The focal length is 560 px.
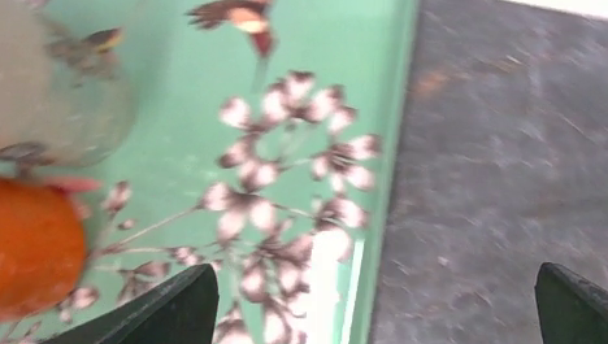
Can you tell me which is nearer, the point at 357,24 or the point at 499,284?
the point at 499,284

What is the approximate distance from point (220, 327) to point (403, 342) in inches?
4.24

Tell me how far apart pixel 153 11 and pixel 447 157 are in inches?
8.06

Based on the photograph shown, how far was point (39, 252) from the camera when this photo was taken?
0.32 m

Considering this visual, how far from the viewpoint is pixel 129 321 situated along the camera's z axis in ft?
0.35

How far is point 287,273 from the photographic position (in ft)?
1.08

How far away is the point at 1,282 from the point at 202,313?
20.0 cm

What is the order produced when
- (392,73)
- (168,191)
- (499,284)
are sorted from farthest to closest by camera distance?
(168,191)
(392,73)
(499,284)

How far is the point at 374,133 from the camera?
0.33 metres

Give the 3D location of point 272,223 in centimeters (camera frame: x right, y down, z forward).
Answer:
(-1.8, 3.1, 33.6)

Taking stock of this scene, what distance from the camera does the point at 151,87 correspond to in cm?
36.7

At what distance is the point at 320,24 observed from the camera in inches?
13.64

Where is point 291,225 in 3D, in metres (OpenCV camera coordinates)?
(-0.006, 0.031, 0.333)

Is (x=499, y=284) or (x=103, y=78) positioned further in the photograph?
(x=103, y=78)

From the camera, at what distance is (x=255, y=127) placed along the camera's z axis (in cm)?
34.7

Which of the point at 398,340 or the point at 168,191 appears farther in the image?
the point at 168,191

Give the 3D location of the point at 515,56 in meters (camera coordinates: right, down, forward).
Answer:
(0.124, -0.068, 0.320)

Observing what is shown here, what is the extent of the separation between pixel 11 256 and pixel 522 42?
0.977ft

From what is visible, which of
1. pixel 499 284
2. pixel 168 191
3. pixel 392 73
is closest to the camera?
pixel 499 284

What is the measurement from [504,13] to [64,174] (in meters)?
0.29

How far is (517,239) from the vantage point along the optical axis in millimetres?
305

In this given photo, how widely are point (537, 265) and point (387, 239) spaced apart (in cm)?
8.6

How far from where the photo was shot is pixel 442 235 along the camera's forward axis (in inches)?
12.43
